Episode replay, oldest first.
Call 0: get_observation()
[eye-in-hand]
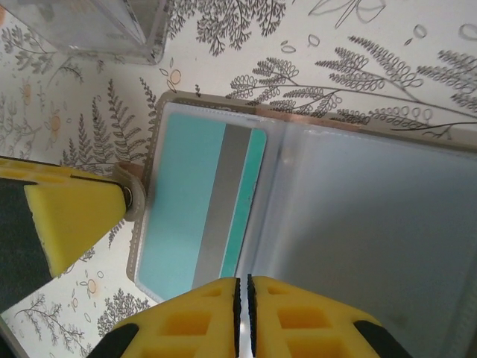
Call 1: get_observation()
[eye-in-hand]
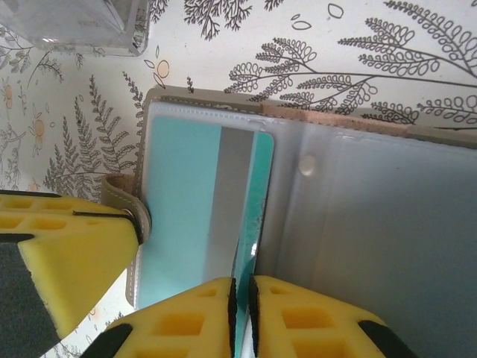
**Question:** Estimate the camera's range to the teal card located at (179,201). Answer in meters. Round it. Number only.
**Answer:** 0.11

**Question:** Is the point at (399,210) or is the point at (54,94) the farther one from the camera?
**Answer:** point at (54,94)

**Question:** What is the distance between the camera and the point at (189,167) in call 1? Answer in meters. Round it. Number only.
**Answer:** 0.10

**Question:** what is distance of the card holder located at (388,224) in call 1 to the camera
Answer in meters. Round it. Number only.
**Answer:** 0.07

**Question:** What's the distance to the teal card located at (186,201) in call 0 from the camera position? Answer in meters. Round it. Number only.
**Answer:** 0.13

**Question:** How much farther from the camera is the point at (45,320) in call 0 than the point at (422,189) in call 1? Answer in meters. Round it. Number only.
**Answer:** 0.16

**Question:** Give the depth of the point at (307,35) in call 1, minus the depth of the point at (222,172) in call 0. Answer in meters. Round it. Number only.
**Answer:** -0.03

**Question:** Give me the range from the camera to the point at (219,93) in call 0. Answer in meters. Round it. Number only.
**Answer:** 0.13

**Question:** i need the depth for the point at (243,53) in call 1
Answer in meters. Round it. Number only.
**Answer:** 0.10

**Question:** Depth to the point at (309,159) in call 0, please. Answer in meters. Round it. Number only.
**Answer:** 0.10

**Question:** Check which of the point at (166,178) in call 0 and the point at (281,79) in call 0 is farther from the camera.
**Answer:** point at (166,178) in call 0

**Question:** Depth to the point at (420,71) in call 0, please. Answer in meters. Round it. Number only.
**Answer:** 0.09

